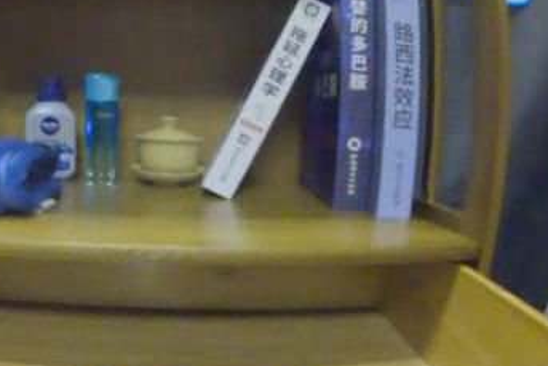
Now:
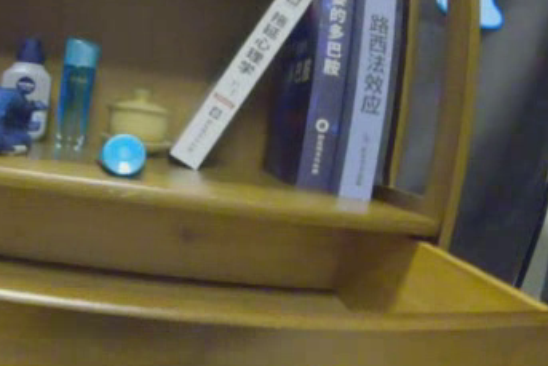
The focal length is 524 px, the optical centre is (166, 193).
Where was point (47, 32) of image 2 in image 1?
[65, 66]
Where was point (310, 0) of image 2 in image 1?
[329, 10]
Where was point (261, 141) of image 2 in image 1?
[295, 154]
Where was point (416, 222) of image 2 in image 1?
[456, 247]
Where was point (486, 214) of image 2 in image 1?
[533, 199]
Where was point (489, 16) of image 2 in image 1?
out of view
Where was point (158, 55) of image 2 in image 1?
[181, 75]
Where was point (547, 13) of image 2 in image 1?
out of view
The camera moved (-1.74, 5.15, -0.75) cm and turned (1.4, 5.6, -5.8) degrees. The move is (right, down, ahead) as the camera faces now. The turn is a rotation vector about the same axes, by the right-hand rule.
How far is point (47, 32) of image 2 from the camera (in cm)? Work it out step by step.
In image 1: (65, 66)
Lens distortion: too large to triangulate
Estimated depth ≈ 66.0 cm
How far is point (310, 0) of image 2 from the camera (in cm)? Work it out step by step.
In image 1: (329, 10)
Lens distortion: too large to triangulate
Estimated depth ≈ 51.5 cm
